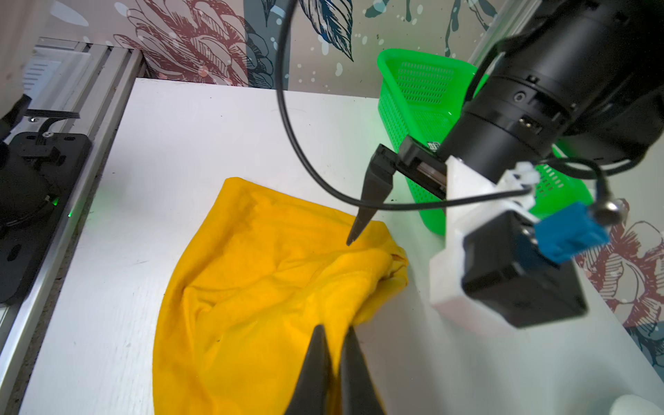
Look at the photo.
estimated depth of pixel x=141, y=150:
317 millimetres
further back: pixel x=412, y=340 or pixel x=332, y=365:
Pixel x=412, y=340
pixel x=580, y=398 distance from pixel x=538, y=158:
336 millimetres
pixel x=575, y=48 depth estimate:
127 millimetres
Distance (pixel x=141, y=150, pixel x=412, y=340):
418 millimetres
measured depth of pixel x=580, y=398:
284 millimetres
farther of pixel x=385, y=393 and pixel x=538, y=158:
Pixel x=385, y=393
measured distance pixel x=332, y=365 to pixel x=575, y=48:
193 millimetres
